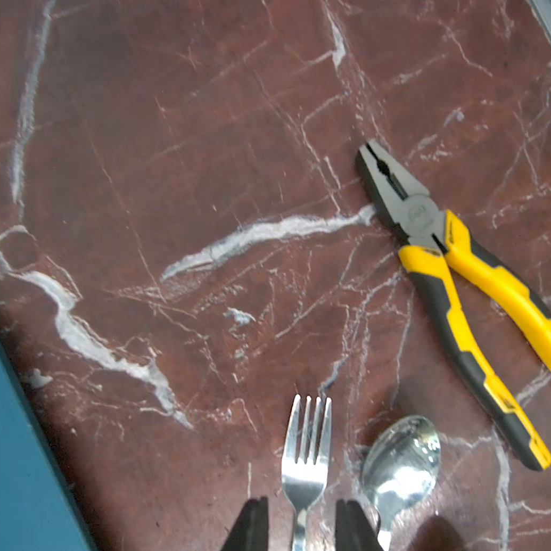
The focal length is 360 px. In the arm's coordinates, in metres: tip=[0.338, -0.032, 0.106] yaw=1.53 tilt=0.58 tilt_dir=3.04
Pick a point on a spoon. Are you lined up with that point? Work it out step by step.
Spoon: pixel (401, 464)
Going straight down, the gripper lands at: (294, 442)
Gap right in the image ≈ 0.051 m
Gap up in the image ≈ -0.006 m
Image right, in the arm's axes = (cos(yaw), sin(yaw)) = (cos(1.53), sin(1.53)) = (0.041, 0.999)
Image up, in the arm's axes = (-sin(yaw), cos(yaw)) = (-0.999, 0.041)
Move = gap right × image right + gap up × image up = 0.051 × (0.041, 0.999) + (-0.006) × (-0.999, 0.041) = (0.008, 0.051) m
New position = tip + move = (0.338, -0.032) + (0.008, 0.051) = (0.346, 0.019) m
Distance to move = √(0.008² + 0.051²) = 0.052 m
Lined up (within 0.02 m)? 0.052 ≥ 0.02, so no
